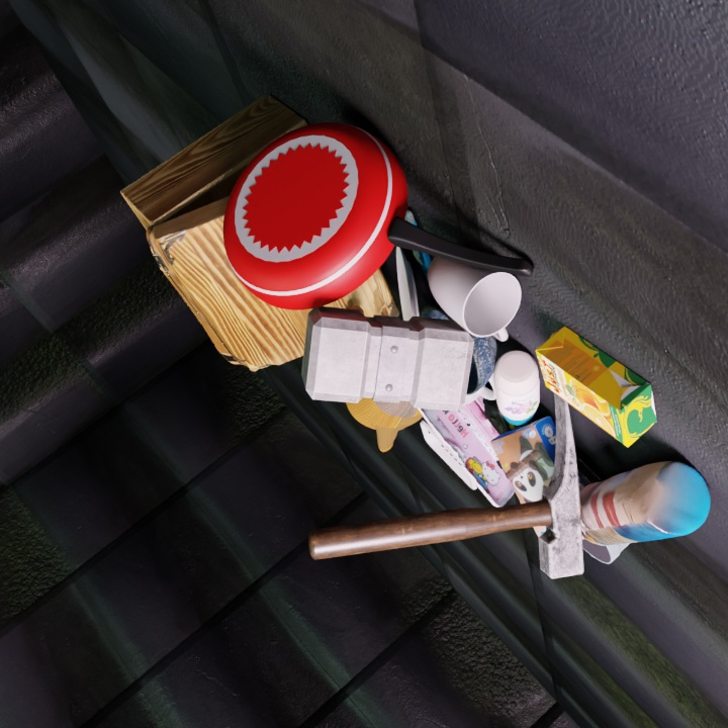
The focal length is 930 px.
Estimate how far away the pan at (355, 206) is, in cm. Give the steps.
Edges: (264, 302), (529, 260)
True size parallel to the image plane ≈ 26.9 cm
Apparent size = √((529 - 264)² + (302 - 260)²) = 268 px
Depth = focal length × true size / apparent size = 930 × 26.9 / 268 = 93.3 cm
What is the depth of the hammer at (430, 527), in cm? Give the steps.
Edges: (309, 536), (579, 515)
True size parallel to the image plane ≈ 29.0 cm
Apparent size = √((579 - 309)² + (536 - 515)²) = 271 px
Depth = focal length × true size / apparent size = 930 × 29.0 / 271 = 99.5 cm
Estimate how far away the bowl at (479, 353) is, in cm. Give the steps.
Edges: (439, 309), (490, 392)
True size parallel to the image plane ≈ 11.3 cm
Apparent size = √((490 - 439)² + (392 - 309)²) = 97 px
Depth = focal length × true size / apparent size = 930 × 11.3 / 97 = 108.3 cm
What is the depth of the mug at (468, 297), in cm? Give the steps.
Edges: (426, 277), (521, 300)
True size parallel to the image plane ≈ 10.2 cm
Apparent size = √((521 - 426)² + (300 - 277)²) = 98 px
Depth = focal length × true size / apparent size = 930 × 10.2 / 98 = 96.8 cm
